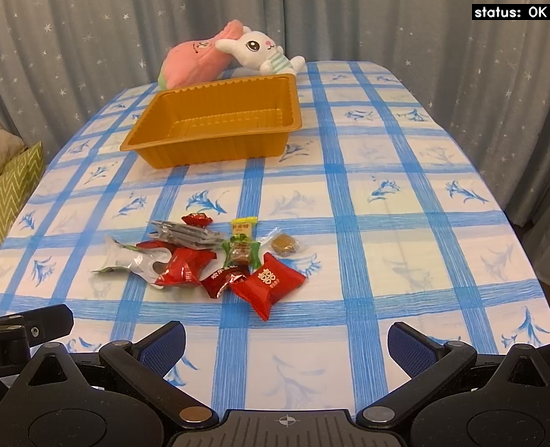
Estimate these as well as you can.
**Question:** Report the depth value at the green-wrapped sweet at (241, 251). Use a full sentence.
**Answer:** Seen from the camera, the green-wrapped sweet at (241, 251) lies at a depth of 31.8cm.

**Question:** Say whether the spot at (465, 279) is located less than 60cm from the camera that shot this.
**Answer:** Yes.

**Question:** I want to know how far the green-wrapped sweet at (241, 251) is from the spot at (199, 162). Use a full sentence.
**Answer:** In the real scene, the green-wrapped sweet at (241, 251) and the spot at (199, 162) are separated by 21.1cm, point to point.

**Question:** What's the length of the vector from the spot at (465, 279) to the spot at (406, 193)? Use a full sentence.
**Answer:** A string stretched from the spot at (465, 279) to the spot at (406, 193) would measure 14.3cm.

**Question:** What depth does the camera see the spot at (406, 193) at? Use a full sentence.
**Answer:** The spot at (406, 193) lies at roughly 37.9cm from the camera.

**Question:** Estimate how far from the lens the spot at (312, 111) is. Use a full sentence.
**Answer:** The distance from the camera to the spot at (312, 111) comes out to 56.2cm.

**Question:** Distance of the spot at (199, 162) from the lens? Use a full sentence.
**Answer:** The camera is separated from the spot at (199, 162) by 46.7cm.

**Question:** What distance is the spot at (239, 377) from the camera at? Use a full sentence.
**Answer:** The range from the camera to the spot at (239, 377) is 23.8cm.

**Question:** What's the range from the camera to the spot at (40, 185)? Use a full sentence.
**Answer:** From where the picture was taken, the spot at (40, 185) is about 50.3cm away.

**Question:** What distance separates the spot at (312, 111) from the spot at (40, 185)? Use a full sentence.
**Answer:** As the crow flies, the spot at (312, 111) to the spot at (40, 185) is 56.3cm.

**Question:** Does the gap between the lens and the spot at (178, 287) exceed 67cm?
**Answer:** No.

